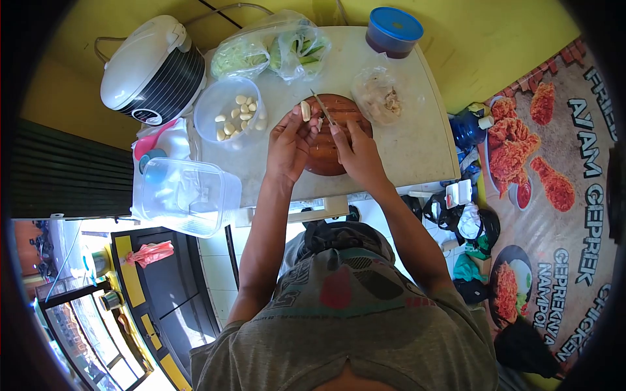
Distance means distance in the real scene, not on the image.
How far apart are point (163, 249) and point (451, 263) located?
2084mm

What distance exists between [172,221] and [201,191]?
16.9cm

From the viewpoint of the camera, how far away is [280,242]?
0.353 meters

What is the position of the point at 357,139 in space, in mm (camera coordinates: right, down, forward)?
(65, -86, 313)

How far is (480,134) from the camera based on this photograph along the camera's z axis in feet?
3.395

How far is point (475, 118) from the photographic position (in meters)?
1.015

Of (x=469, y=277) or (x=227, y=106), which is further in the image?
(x=469, y=277)

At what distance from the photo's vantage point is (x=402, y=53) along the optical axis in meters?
0.417

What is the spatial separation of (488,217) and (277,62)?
161.2 centimetres

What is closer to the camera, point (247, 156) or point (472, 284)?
point (247, 156)

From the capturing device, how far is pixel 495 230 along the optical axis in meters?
1.018

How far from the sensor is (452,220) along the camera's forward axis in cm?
117.1

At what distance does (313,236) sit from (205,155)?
0.331m

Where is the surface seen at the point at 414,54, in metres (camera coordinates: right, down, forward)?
(0.296, -0.419, 0.447)

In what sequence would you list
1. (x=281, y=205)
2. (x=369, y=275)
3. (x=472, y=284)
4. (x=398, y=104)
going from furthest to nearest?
(x=472, y=284) > (x=398, y=104) > (x=281, y=205) > (x=369, y=275)

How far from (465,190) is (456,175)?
1065mm

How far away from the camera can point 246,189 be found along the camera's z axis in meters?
0.437

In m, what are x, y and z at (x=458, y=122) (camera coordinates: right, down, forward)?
(1.040, -0.518, 1.137)

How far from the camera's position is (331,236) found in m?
0.457

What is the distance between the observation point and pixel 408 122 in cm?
43.4

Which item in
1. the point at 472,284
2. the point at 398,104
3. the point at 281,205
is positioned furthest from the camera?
the point at 472,284

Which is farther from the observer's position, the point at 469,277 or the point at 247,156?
the point at 469,277

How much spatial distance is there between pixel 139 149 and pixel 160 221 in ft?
0.775
